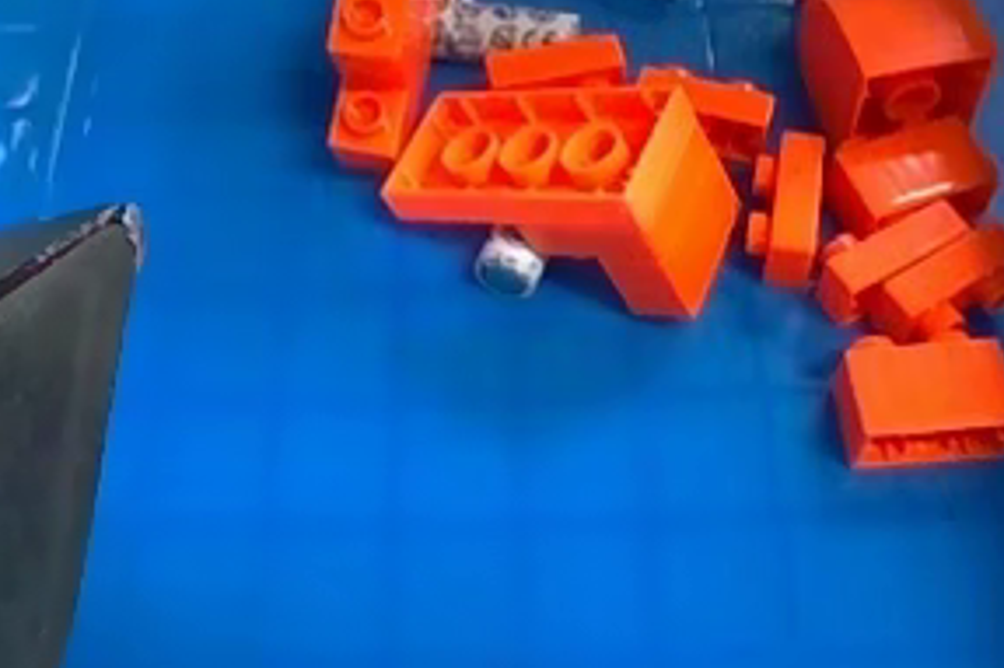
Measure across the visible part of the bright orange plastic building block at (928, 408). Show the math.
Real size ≈ 2.2 cm
Opposite edges: (924, 343), (933, 461)
Apparent size = √((933 - 924)² + (461 - 343)²) = 118 px
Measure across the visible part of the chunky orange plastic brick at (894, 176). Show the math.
Real size ≈ 3.2 cm
Opposite edges: (826, 186), (992, 164)
Apparent size = √((992 - 826)² + (186 - 164)²) = 167 px
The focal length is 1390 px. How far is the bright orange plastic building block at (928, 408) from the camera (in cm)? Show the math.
Depth = focal length · real size / apparent size = 1390 · 2.2 / 118 = 25.9 cm
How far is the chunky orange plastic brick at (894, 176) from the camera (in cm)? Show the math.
Depth = focal length · real size / apparent size = 1390 · 3.2 / 167 = 26.6 cm
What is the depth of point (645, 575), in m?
0.251
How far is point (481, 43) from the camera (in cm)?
30.7
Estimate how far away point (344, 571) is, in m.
0.254
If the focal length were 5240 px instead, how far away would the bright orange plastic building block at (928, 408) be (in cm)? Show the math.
Depth = focal length · real size / apparent size = 5240 · 2.2 / 118 = 97.7 cm
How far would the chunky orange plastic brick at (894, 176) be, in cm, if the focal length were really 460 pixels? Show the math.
Depth = focal length · real size / apparent size = 460 · 3.2 / 167 = 8.8 cm
